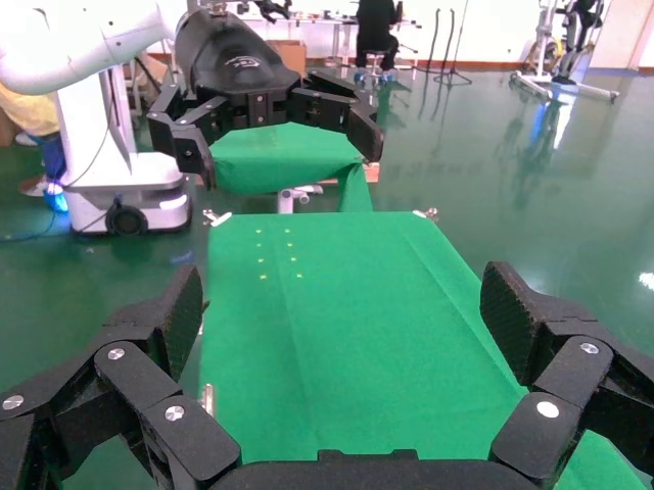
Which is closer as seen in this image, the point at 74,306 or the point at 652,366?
the point at 652,366

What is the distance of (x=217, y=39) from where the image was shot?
0.31m

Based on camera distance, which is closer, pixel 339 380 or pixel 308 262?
pixel 339 380

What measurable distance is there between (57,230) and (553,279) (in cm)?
214.7

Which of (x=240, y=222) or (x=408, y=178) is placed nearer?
(x=240, y=222)

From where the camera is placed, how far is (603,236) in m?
2.17

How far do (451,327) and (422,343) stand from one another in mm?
70

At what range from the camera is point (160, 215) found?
6.367ft

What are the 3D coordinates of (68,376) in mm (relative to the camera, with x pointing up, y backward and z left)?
(-28, -93, 55)

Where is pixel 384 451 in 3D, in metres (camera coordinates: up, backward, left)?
(-0.271, -0.581, -0.075)

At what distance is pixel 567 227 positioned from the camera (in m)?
2.24

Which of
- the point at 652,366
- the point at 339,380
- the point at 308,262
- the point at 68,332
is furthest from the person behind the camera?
the point at 68,332

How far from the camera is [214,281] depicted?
882mm

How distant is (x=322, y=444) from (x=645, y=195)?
270.5cm

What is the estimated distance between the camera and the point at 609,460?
56.6 cm

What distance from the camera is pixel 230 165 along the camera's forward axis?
139.3 centimetres

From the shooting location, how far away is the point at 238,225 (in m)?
1.07

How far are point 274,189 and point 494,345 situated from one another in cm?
91.1

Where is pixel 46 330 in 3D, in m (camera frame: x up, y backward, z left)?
(-0.282, -1.435, 0.928)

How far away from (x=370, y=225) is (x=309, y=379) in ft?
1.59

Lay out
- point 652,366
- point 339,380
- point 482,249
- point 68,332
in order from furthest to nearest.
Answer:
point 482,249 → point 68,332 → point 339,380 → point 652,366

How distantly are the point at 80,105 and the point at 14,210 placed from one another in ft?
2.52

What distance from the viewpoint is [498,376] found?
69.9 centimetres
